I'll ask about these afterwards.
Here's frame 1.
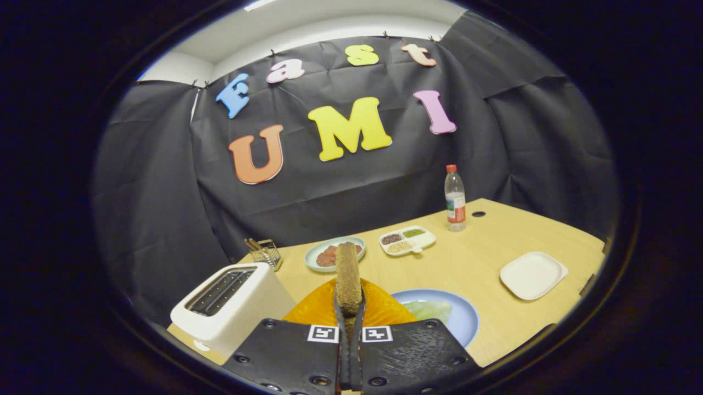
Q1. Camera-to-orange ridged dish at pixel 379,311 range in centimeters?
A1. About 8.6 centimetres

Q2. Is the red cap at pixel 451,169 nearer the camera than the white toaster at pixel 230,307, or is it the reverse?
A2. The white toaster

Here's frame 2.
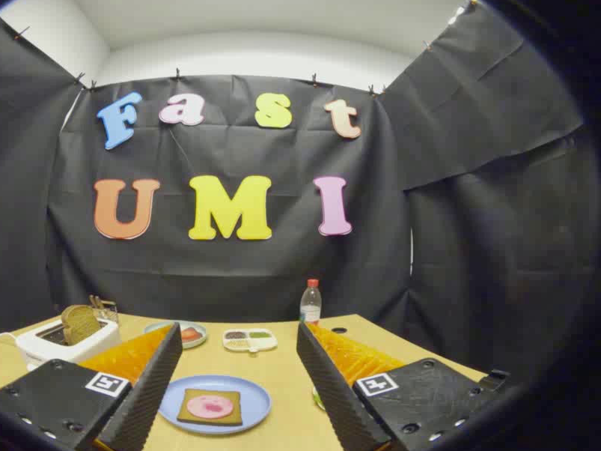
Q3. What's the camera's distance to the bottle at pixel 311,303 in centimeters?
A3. About 65.6 centimetres

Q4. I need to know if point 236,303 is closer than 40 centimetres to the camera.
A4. Nope

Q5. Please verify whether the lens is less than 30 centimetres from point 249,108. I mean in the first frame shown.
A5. Nope

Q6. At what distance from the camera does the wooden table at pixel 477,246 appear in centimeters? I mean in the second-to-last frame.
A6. About 36.9 centimetres

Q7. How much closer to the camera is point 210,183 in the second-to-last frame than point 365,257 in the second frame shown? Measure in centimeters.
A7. 42.3 centimetres

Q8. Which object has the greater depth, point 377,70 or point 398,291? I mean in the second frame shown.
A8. Point 377,70

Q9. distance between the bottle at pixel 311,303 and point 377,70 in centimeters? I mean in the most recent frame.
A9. About 171.2 centimetres

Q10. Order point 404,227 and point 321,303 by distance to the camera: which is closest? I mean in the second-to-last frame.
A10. Point 321,303

